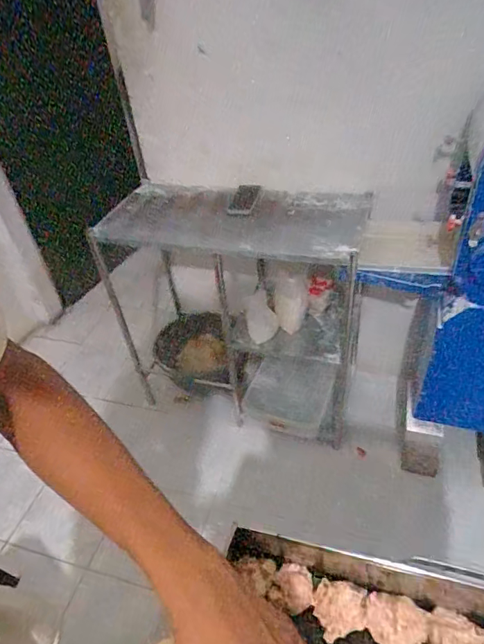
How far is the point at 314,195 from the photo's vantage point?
144.9 centimetres

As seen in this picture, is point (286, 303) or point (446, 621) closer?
point (446, 621)

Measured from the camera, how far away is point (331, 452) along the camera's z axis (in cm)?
159.4

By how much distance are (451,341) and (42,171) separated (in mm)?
1275

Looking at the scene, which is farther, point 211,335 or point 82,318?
point 82,318

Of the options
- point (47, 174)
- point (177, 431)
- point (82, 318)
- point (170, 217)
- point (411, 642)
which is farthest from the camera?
point (82, 318)

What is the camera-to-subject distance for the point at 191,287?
1.814 metres

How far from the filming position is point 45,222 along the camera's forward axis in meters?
1.480

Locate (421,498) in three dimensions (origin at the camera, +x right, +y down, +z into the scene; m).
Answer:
(0.594, 0.587, 1.482)

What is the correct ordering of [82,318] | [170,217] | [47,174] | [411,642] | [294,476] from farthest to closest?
[82,318] > [294,476] > [170,217] > [47,174] > [411,642]

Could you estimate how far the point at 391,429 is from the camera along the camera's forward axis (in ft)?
5.020

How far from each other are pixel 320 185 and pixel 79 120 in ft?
2.314

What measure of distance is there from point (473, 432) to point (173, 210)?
116.3 cm

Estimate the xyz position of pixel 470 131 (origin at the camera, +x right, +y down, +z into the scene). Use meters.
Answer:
(0.550, -0.458, 1.076)

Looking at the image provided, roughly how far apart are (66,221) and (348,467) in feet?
4.096

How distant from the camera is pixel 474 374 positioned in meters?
1.260

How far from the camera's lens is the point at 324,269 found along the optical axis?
118.8 cm

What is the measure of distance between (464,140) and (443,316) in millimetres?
448

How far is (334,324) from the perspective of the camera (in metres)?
1.532

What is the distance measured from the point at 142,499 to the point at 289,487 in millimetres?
1361

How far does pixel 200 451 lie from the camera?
1.742 metres

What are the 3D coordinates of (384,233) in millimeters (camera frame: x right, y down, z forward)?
(438, -274, 1376)

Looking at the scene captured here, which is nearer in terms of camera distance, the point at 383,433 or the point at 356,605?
the point at 356,605
